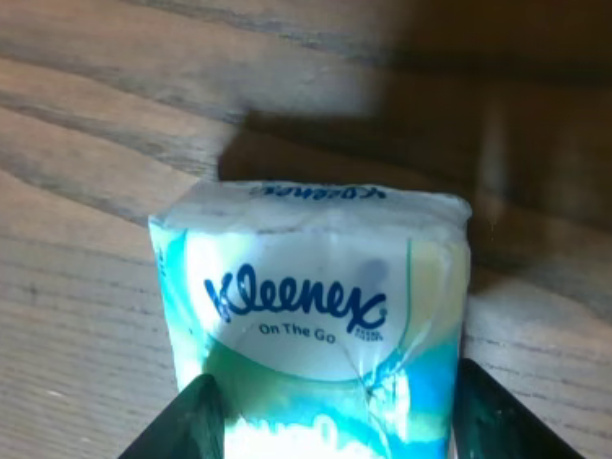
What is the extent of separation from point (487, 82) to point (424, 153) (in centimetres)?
1.7

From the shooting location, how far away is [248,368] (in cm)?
9.0

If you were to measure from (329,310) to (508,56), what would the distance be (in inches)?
2.06

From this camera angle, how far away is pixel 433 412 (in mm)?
88

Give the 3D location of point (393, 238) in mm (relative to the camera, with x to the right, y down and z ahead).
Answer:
(13, 1, 80)

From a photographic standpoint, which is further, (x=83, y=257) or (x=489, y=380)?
(x=83, y=257)

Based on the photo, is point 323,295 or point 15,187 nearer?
point 323,295

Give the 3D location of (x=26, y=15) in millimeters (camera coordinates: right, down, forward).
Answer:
(-57, -44, 109)

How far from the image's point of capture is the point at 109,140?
11.6cm

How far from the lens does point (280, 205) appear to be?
0.089 m

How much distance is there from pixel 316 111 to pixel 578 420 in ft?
0.287

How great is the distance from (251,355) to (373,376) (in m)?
0.020

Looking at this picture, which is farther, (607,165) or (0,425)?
(0,425)

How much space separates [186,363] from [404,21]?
71 mm

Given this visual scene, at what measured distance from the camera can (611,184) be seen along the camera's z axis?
0.302 ft

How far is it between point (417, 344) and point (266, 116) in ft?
0.171

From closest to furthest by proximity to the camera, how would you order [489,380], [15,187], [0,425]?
[489,380]
[15,187]
[0,425]

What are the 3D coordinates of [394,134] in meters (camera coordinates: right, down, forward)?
(0.017, -0.018, 0.099)

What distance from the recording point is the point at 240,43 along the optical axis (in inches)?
3.91

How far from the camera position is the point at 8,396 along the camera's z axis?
16.3cm

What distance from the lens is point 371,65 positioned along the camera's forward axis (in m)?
0.095

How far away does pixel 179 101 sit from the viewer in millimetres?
108

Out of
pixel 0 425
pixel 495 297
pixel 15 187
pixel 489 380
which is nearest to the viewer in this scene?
pixel 489 380
